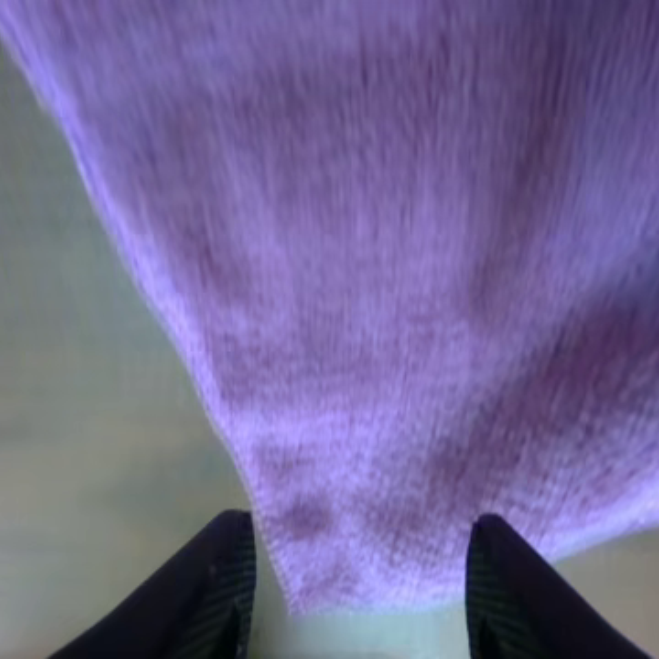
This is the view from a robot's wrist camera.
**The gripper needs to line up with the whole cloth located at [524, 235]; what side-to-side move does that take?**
2.7 cm to the right

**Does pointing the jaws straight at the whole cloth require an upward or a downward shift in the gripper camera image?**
up

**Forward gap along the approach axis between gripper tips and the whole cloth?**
2.0 cm

